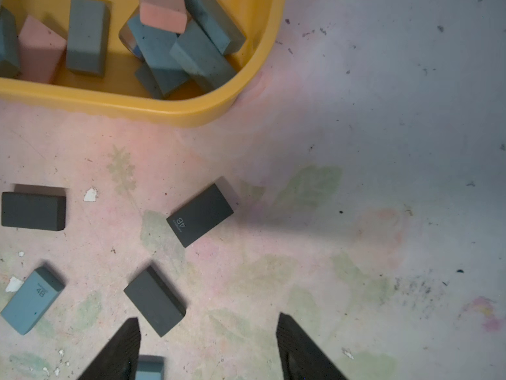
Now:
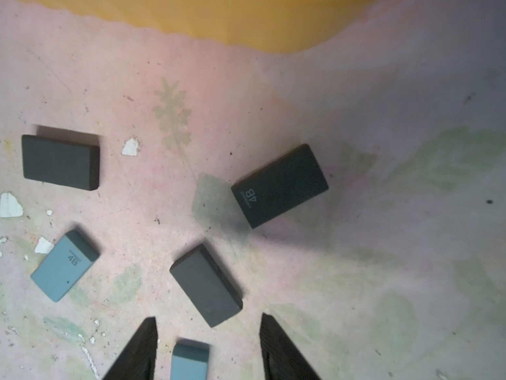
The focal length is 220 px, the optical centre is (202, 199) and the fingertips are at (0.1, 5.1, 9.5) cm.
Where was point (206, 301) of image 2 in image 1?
[155, 314]
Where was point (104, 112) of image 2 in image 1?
[69, 171]
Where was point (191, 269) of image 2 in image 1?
[141, 286]
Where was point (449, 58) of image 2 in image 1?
[296, 124]
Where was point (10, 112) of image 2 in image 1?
out of view
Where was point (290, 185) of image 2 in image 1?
[207, 212]
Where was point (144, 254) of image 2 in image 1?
[103, 281]
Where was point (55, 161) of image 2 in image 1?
[29, 210]
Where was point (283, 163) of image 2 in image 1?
[200, 197]
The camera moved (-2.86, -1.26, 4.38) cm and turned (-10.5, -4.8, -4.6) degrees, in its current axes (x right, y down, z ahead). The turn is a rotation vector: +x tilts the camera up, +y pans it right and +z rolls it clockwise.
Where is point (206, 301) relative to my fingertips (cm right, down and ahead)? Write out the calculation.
Match in image 1: (155, 314)
Lens distortion: small
Without the rotation = (155, 314) rotated by (10.5, 4.8, 4.6) degrees = (170, 262)
Shift in y = 262 − 301 = -39 px
Pixels from centre = 262 − 199 = 63 px
Depth = (focal length × move down − pixels from centre × move ahead) ÷ shift = (220 × (-1.26) − 63 × 4.38) ÷ (-39) = (-277.2 − 275.94) ÷ (-39) = -553.14 ÷ (-39) = 14.2 cm
Right of the camera ≈ 0.2 cm
Down from the camera ≈ 6.1 cm
Offset = (right, down, depth) − fingertips = (0.2, 6.1, 14.2) − (0.1, 5.1, 9.5) = (0.1, 1.0, 4.7) cm
Between the fingers? no
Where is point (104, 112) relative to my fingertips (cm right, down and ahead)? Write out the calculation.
Match in image 1: (69, 171)
Lens distortion: small
Without the rotation = (69, 171) rotated by (10.5, 4.8, 4.6) degrees = (92, 121)
Shift in x = 92 − 104 = -12 px
Pixels from centre = 92 − 202 = -110 px
Depth = (focal length × move right − pixels from centre × move ahead) ÷ shift = (220 × (-2.86) − (-110) × 4.38) ÷ (-12) = (-629.2 − (-481.8)) ÷ (-12) = -147.4 ÷ (-12) = 12.3 cm
Right of the camera ≈ -5.5 cm
Down from the camera ≈ -4.5 cm
Offset = (right, down, depth) − fingertips = (-5.5, -4.5, 12.3) − (0.1, 5.1, 9.5) = (-5.6, -9.6, 2.8) cm
Between the fingers? no
